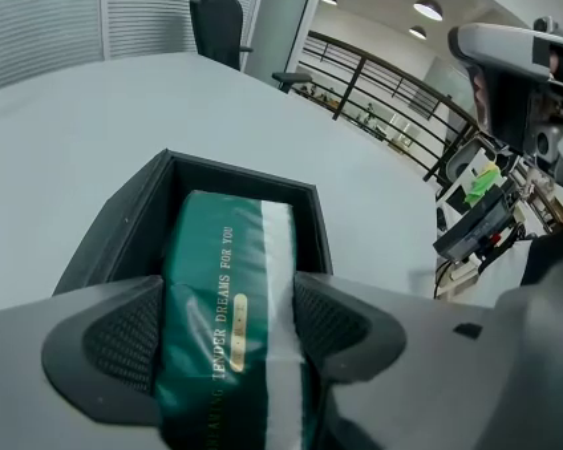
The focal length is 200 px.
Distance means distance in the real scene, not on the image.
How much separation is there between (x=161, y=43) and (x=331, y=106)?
227.7 cm

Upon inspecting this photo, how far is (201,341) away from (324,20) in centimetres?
464.2

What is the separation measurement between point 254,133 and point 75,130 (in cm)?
31.6

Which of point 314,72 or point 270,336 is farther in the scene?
point 314,72

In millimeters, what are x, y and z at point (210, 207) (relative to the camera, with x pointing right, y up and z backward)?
(-37, 8, -100)

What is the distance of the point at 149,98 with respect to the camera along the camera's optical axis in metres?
0.292

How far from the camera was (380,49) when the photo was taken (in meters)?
2.874

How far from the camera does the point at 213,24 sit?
52.6 cm

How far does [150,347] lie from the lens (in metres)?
0.070

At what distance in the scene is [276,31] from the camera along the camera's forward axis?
1488mm

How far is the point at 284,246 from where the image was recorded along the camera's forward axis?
0.346 ft

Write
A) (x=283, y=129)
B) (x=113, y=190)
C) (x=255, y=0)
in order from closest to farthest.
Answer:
(x=113, y=190), (x=283, y=129), (x=255, y=0)

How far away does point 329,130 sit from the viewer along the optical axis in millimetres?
461

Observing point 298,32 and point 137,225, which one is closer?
point 137,225

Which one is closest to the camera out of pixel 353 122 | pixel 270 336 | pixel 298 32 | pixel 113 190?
pixel 270 336

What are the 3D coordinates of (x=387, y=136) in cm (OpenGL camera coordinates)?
(141.0, 106.5, -239.5)

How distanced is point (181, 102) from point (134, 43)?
0.750 m

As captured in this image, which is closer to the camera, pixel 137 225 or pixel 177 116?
pixel 137 225

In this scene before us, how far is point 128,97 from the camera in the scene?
271 millimetres

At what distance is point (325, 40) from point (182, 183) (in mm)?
2628

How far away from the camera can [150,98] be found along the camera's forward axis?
11.59 inches

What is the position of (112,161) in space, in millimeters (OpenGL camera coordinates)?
(-217, 76, -190)

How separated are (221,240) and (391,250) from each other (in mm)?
277
